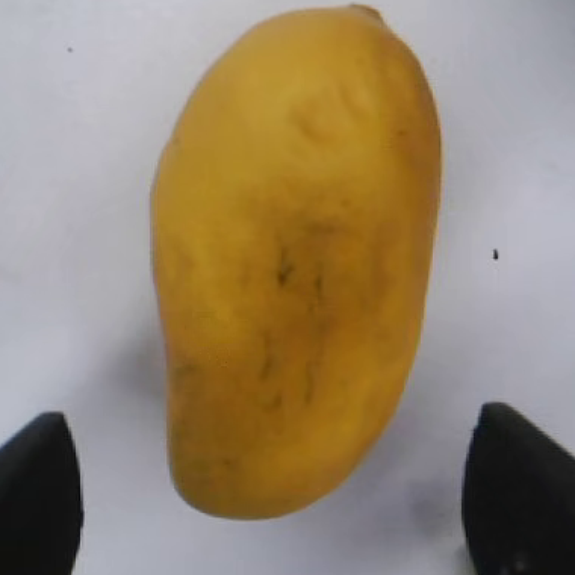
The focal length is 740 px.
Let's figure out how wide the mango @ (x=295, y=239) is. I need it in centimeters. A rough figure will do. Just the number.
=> 6
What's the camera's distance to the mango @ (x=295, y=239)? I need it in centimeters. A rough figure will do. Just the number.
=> 14
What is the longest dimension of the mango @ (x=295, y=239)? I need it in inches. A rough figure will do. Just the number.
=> 4
